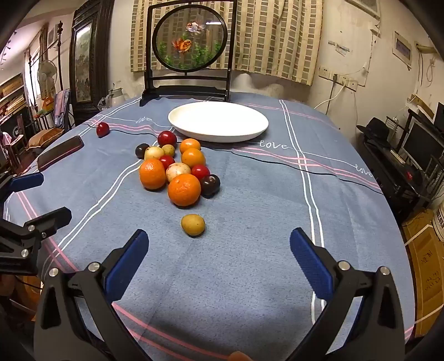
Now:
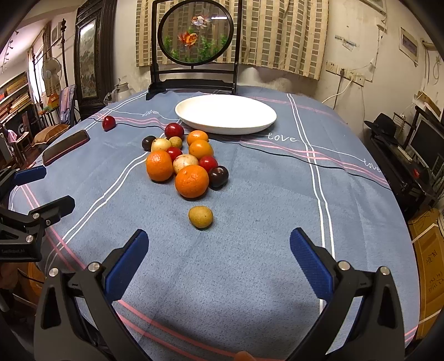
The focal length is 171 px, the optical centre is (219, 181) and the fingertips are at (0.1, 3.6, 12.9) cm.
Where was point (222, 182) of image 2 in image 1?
[214, 190]
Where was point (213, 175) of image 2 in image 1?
[205, 184]
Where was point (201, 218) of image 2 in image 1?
[193, 226]
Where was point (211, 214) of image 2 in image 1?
[203, 222]
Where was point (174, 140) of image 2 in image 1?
[167, 148]
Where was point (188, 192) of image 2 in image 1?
[181, 200]
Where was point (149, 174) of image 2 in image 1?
[142, 182]
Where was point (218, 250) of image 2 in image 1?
[211, 256]
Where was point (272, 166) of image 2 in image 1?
[263, 174]
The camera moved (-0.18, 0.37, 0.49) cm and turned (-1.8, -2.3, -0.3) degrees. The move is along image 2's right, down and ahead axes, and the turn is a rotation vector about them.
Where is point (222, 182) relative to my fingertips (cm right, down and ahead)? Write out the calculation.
Match in image 1: (214, 190)
Lens distortion: small
Without the rotation = (214, 190) rotated by (1.8, 2.3, 0.3) degrees = (221, 185)
Shift in y = 185 - 182 = 3 px, too small to triangulate
Depth by eye ~ 23.3 cm
Right of the camera = (x - centre x) * depth / focal length = (222 - 219) * 23.3 / 171 = 0.4 cm
Down from the camera = (y - centre y) * depth / focal length = (182 - 181) * 23.3 / 171 = 0.1 cm
Offset = (right, down, depth) - fingertips = (0.4, 0.1, 23.3) - (0.1, 3.6, 12.9) = (0.3, -3.5, 10.4) cm
Would closing now pinch that exact spot? no
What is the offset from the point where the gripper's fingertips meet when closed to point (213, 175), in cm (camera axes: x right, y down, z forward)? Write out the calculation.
Match in image 1: (205, 184)
Lens distortion: small
Without the rotation = (205, 184) rotated by (1.8, 2.3, 0.3) degrees = (212, 179)
Shift in y = 179 - 175 = 4 px, too small to triangulate
Depth by eye ~ 22.8 cm
Right of the camera = (x - centre x) * depth / focal length = (213 - 219) * 22.8 / 171 = -0.8 cm
Down from the camera = (y - centre y) * depth / focal length = (175 - 181) * 22.8 / 171 = -0.8 cm
Offset = (right, down, depth) - fingertips = (-0.8, -0.8, 22.8) - (0.1, 3.6, 12.9) = (-0.9, -4.4, 9.9) cm
Would closing now pinch that exact spot? no
